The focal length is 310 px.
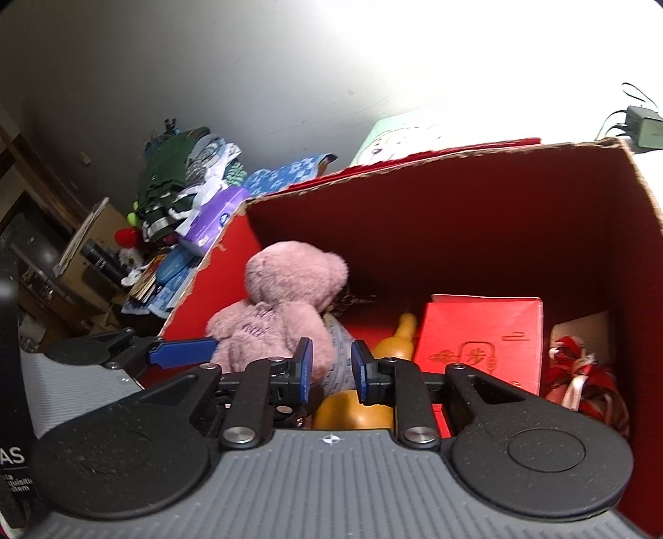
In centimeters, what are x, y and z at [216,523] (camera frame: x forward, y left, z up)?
(3.1, 1.7, -3.6)

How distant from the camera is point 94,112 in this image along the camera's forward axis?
0.84 meters

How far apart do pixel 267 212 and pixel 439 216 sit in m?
0.14

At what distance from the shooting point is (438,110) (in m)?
0.49

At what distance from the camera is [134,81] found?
2.218 ft

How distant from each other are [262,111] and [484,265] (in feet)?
2.17

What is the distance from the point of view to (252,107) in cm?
66.8

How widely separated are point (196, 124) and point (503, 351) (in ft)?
3.01

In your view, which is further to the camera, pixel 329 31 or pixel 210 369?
pixel 329 31

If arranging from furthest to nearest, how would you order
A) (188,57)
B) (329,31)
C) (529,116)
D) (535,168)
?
(188,57), (329,31), (529,116), (535,168)

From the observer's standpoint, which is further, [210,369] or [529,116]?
[529,116]

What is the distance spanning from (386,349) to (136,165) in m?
1.28

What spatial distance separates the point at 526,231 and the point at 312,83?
22.28 inches

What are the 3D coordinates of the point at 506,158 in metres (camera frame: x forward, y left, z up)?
(0.144, -0.097, 0.062)

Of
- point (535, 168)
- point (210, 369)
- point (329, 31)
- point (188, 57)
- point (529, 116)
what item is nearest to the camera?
point (210, 369)

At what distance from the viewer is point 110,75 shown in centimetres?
66.8

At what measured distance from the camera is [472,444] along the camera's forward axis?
0.158ft

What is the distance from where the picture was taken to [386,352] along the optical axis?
20.6 centimetres

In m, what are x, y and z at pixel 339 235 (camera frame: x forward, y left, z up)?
(0.242, -0.006, 0.026)

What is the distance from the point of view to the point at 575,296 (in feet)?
0.57

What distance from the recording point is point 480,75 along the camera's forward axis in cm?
42.3

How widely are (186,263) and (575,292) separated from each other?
2.176 feet
